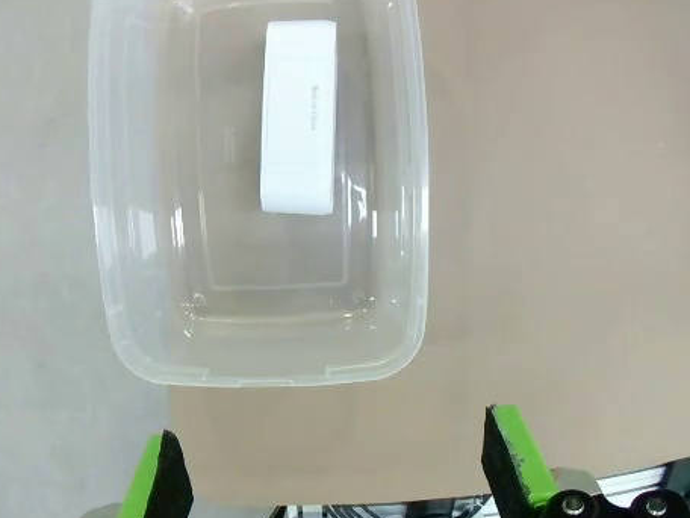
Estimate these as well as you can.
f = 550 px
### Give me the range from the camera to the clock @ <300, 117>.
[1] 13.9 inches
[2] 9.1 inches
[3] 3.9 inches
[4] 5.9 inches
1

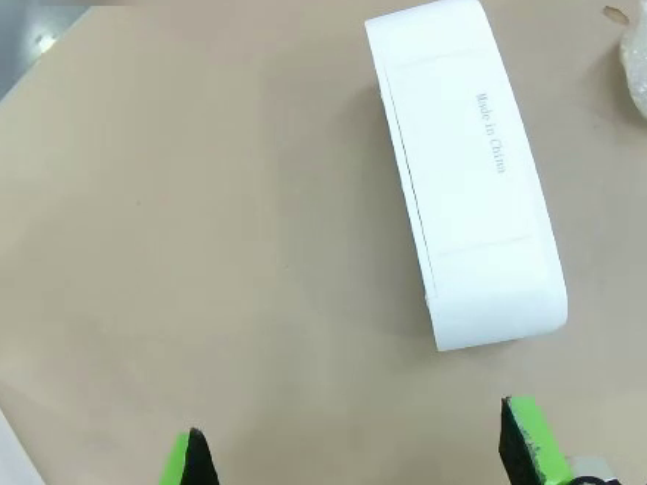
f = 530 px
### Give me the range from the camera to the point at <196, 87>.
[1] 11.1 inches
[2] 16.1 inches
1

